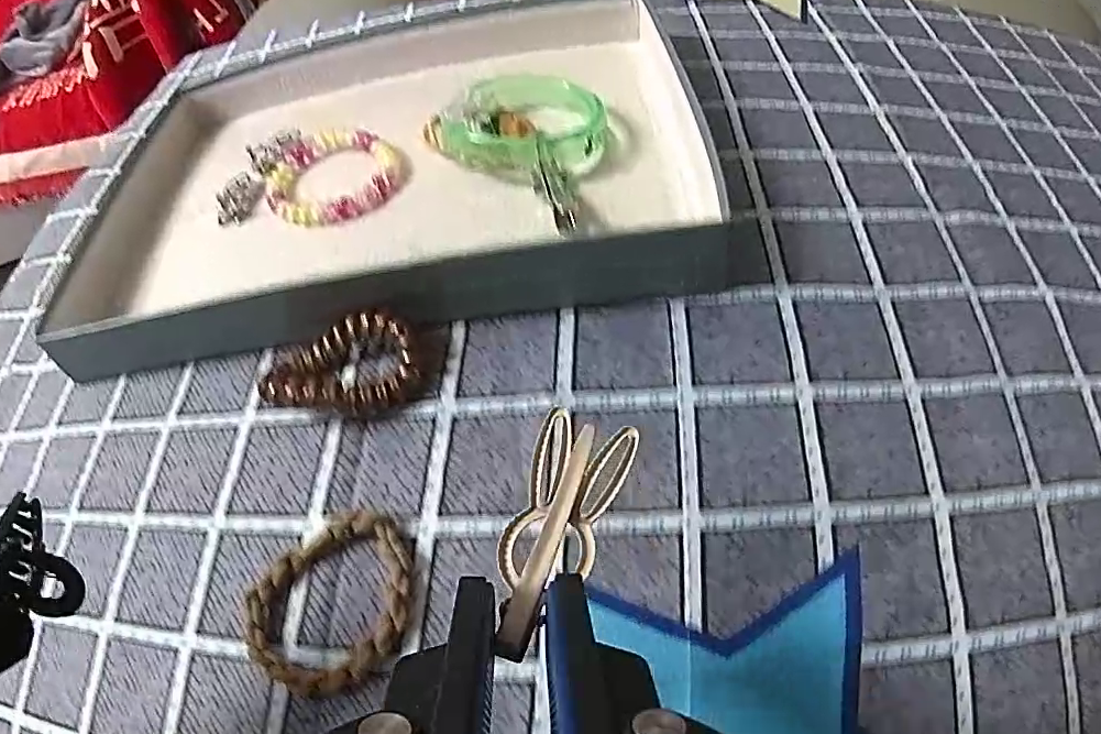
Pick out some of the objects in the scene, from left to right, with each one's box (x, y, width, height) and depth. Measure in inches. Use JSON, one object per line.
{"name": "brown braided hair tie", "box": [244, 508, 170, 190], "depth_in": 7.7}
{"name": "brown braided hair tie", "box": [257, 309, 168, 108], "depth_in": 9.1}
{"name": "pink yellow beaded bracelet", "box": [257, 129, 149, 98], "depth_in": 12.5}
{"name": "green bracelet", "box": [423, 75, 186, 157], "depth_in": 11.1}

